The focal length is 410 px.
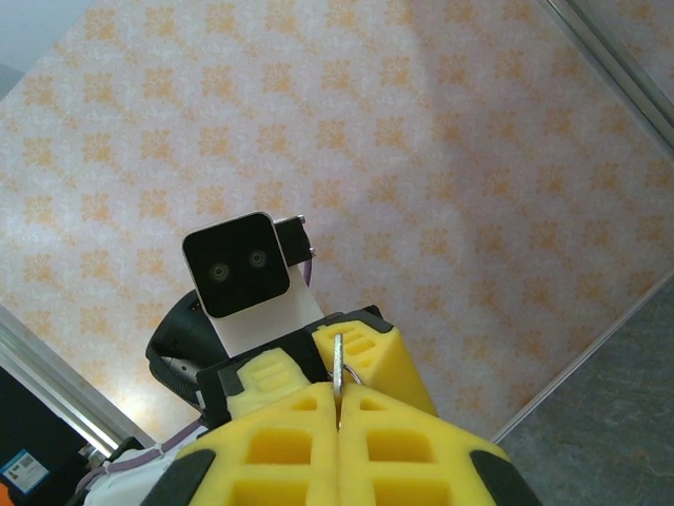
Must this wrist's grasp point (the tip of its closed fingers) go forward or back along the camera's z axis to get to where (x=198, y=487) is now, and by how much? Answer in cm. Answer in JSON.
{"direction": "back", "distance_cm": 3.7}

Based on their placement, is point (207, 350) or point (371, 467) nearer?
point (371, 467)

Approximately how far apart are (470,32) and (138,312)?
27.94 inches

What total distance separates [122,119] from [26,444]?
24.55 inches

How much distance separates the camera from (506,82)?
0.665 metres

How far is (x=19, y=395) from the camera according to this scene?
76.1 centimetres

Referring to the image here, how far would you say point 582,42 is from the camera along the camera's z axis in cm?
65.1

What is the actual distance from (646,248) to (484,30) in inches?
18.11

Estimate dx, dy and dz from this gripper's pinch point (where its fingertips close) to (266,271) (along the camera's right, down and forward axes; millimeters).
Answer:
(-35, -25, 99)

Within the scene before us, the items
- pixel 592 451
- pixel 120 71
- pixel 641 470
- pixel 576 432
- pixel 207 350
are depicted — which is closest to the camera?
pixel 207 350

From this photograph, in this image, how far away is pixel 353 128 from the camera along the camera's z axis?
2.178 ft

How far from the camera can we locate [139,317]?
2.248 feet

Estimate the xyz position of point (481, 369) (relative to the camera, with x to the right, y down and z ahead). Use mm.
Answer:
(245, 209, 716)

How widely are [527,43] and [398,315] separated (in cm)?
49.0

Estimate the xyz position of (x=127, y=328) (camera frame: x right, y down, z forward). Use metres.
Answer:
(-0.358, 0.132, 0.687)

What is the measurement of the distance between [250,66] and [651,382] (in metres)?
0.718

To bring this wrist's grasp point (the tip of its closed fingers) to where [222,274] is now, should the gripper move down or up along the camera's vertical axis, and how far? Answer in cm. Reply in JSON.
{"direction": "up", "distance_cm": 2.4}

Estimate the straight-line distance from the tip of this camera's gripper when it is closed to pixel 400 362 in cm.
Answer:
4.7

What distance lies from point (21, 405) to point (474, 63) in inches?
39.68

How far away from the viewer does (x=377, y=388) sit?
12.0cm

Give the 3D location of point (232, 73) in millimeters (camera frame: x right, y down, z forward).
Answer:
(-172, -278, 647)

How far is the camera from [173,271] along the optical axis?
0.678 metres

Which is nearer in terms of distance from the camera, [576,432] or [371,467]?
[371,467]

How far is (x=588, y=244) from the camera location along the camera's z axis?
2.295 ft

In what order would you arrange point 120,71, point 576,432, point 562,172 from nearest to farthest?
1. point 576,432
2. point 120,71
3. point 562,172

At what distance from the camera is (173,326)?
0.835 ft

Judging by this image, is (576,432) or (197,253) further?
(576,432)
